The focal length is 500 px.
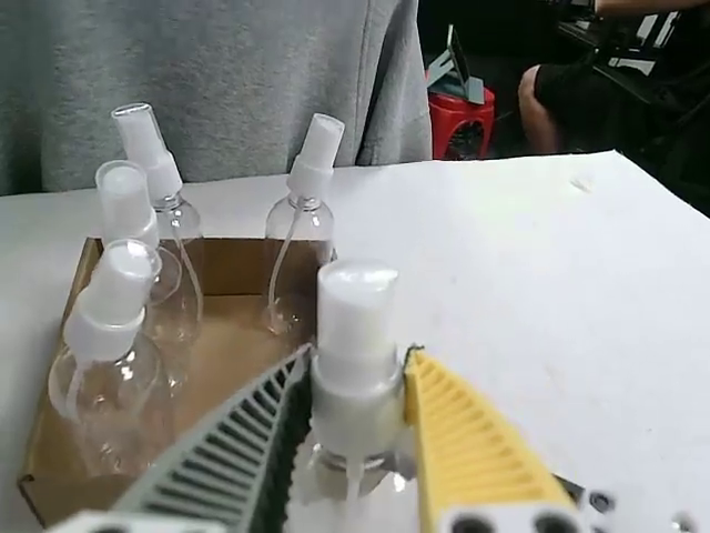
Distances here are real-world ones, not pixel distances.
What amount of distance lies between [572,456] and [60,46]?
423 mm

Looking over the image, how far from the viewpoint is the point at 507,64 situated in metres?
2.041

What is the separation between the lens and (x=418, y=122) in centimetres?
53.2

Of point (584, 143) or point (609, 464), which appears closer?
point (609, 464)

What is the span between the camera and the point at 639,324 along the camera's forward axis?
1.370 feet

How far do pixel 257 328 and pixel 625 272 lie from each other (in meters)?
0.349

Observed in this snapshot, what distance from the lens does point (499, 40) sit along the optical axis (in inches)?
79.16

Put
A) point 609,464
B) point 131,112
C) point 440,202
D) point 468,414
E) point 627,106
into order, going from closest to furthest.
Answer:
point 468,414, point 131,112, point 609,464, point 440,202, point 627,106

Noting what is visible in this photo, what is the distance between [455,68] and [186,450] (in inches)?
72.22

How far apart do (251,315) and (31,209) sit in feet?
0.659

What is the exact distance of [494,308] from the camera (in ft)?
1.312

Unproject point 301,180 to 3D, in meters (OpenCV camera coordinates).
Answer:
(-0.029, -0.048, 0.273)

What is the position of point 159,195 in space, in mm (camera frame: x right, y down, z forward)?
(-95, -36, 245)

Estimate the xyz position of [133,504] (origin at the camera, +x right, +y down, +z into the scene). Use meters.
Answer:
(-0.034, 0.036, 0.077)

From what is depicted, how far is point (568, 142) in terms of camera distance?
1.780m

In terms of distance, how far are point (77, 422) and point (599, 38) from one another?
2025mm

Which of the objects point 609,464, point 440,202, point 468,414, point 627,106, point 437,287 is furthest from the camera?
point 627,106

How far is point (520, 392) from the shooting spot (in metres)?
0.338

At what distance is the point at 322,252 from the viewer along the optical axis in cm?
31.3

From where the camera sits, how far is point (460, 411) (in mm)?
100

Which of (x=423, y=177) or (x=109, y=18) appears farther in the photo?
(x=423, y=177)

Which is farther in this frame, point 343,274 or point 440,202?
point 440,202

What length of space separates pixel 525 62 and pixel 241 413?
7.392ft
